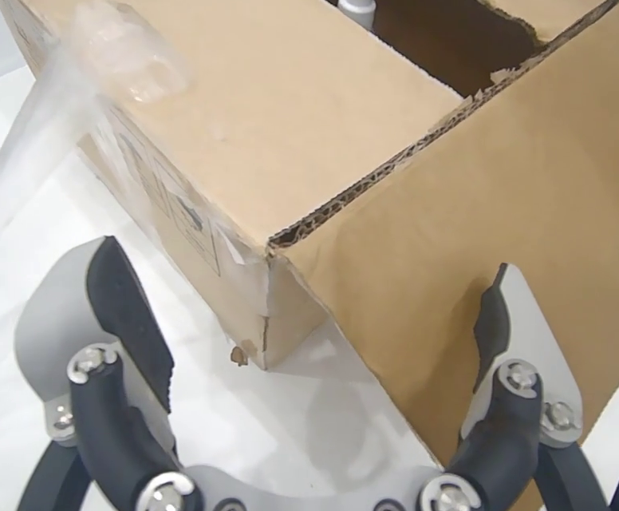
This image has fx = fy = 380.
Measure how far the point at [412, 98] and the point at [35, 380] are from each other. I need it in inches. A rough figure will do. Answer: 6 inches.
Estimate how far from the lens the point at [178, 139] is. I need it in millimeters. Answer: 131 millimeters.
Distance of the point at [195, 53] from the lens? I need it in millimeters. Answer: 151 millimeters.
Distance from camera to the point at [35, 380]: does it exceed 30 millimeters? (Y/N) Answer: Y.
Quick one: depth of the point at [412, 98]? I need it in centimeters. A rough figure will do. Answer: 15 centimeters.
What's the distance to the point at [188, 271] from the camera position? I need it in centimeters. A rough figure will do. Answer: 23 centimeters.
